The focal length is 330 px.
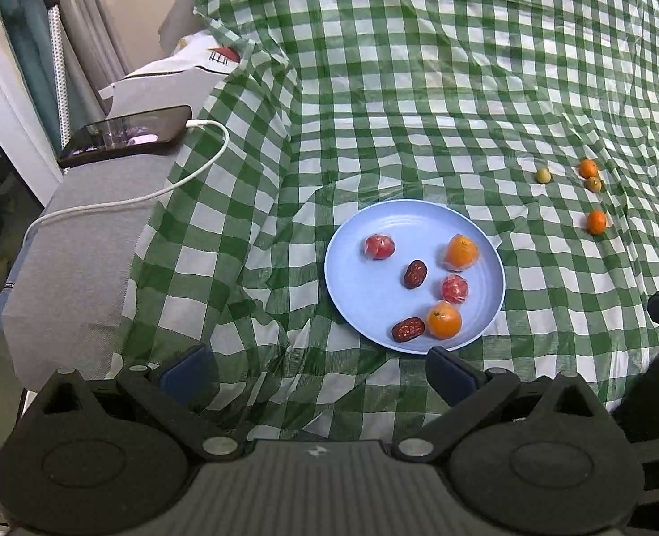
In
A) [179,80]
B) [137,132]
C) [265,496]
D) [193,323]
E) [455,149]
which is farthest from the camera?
[455,149]

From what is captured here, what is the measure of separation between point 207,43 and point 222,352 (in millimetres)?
508

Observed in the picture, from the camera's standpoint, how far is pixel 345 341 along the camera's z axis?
31.9cm

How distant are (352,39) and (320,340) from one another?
55.1 cm

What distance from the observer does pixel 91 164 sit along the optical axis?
0.906 feet

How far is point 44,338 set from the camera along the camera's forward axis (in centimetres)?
17.4

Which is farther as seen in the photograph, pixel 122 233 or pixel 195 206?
pixel 195 206

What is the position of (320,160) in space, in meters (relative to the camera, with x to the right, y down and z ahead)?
(-0.012, -0.163, 0.492)

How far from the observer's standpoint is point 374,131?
1.756 feet

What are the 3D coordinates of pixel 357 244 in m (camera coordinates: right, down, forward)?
(0.032, -0.028, 0.386)

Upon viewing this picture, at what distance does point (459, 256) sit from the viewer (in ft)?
1.138

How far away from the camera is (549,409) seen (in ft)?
0.213

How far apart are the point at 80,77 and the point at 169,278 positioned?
757mm

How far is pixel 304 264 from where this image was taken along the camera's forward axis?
385 mm

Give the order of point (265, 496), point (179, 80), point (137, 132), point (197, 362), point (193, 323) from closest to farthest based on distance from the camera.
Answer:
point (265, 496), point (197, 362), point (193, 323), point (137, 132), point (179, 80)

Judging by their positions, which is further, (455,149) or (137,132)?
(455,149)

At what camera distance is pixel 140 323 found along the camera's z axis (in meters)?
0.204

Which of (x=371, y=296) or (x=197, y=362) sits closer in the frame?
(x=197, y=362)

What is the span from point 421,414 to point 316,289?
0.169m

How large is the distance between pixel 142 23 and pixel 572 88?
114.1 centimetres

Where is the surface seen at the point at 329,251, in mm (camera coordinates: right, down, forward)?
(0, -18, 364)

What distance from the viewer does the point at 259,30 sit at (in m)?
0.522

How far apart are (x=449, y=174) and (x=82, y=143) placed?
1.628 ft
